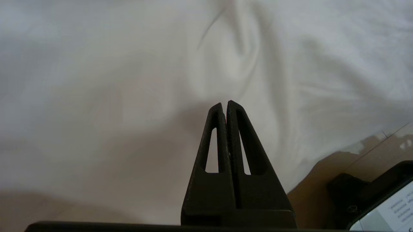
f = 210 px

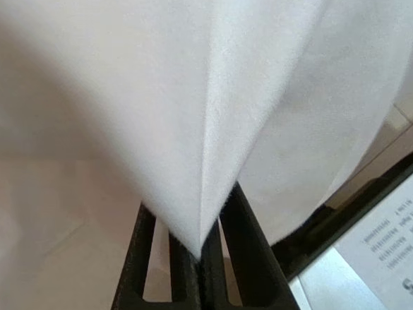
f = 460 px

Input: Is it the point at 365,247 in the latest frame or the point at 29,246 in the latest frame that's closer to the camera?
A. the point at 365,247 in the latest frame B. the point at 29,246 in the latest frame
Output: A. the point at 365,247 in the latest frame
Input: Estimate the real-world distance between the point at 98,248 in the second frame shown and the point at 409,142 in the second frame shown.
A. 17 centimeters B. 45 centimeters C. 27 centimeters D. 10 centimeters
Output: B. 45 centimeters
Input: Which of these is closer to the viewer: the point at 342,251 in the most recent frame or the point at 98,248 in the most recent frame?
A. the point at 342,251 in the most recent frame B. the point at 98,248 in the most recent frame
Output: A. the point at 342,251 in the most recent frame
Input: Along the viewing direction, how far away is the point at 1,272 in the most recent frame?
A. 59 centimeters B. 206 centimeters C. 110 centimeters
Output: A. 59 centimeters
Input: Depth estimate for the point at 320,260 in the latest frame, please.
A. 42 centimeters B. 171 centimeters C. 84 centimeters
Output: A. 42 centimeters
